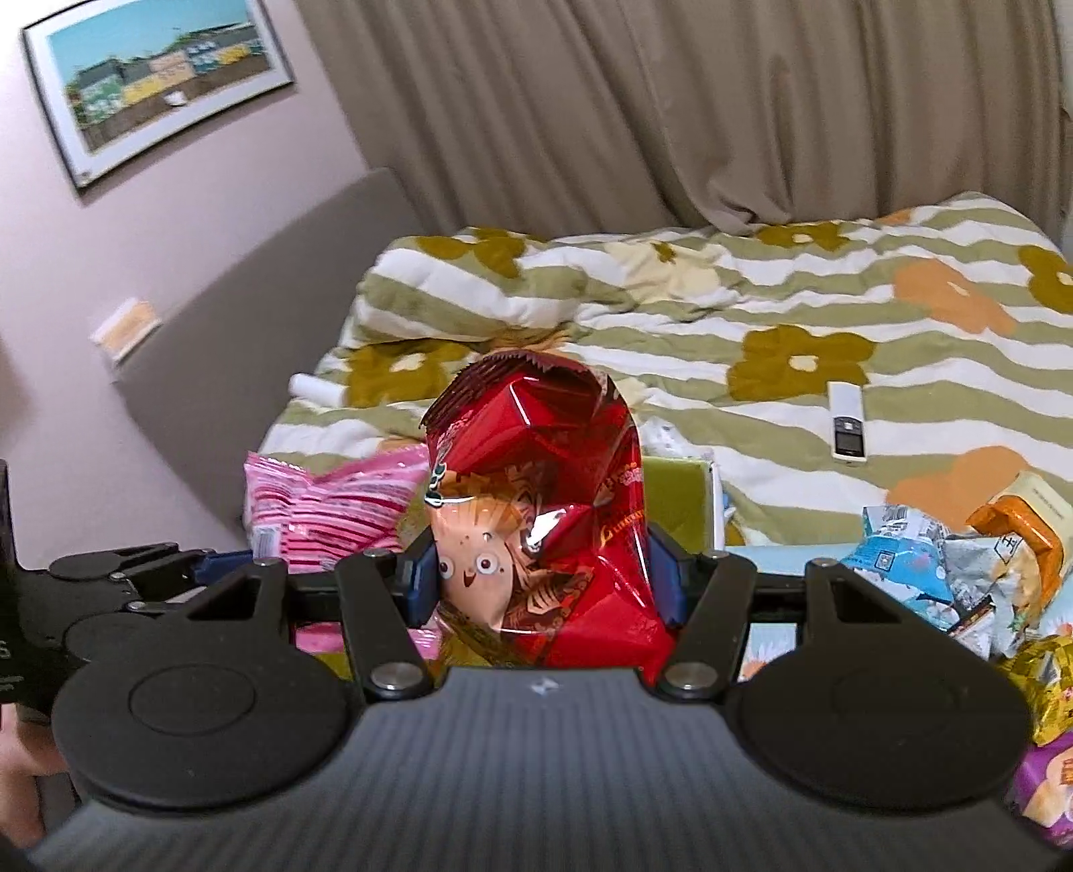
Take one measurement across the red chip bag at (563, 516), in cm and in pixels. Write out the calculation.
Physical span ≈ 5.2 cm
Edges: (433, 532), (643, 507)
Span in pixels = √((643 - 433)² + (532 - 507)²) = 211 px
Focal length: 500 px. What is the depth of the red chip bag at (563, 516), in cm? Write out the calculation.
Distance from the camera = focal length · physical span / span in pixels = 500 · 5.2 / 211 = 12.3 cm
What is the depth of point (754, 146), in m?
1.096
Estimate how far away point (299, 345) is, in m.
1.152
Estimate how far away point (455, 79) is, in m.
1.246
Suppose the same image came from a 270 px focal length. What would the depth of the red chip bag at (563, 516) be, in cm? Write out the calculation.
Distance from the camera = focal length · physical span / span in pixels = 270 · 5.2 / 211 = 6.7 cm
